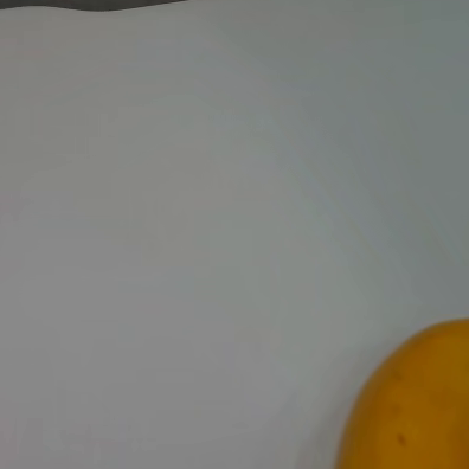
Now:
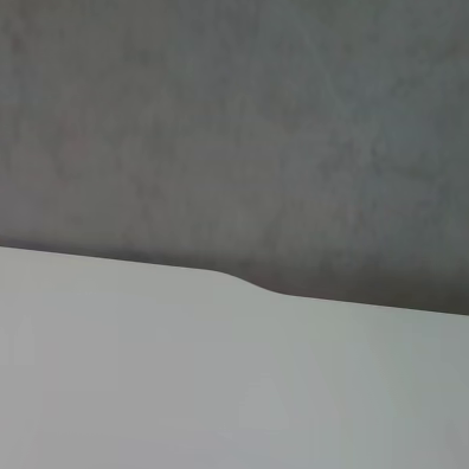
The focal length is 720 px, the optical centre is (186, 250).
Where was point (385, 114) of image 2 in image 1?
out of view
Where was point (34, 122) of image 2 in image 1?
out of view
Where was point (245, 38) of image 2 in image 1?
out of view
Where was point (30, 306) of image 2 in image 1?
out of view
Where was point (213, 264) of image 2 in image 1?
[22, 1]
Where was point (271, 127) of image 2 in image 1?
out of view
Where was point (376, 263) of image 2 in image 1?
out of view
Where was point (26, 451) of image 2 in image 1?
out of view
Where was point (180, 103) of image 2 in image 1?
out of view
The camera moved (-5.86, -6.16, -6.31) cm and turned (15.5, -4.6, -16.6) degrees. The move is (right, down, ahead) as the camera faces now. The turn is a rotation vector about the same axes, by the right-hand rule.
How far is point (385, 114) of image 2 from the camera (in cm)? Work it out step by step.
Match in image 1: out of view, so can't triangulate
Depth ≈ 52.5 cm
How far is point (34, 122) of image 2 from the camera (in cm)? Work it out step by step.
Match in image 1: out of view, so can't triangulate
Depth ≈ 51.8 cm
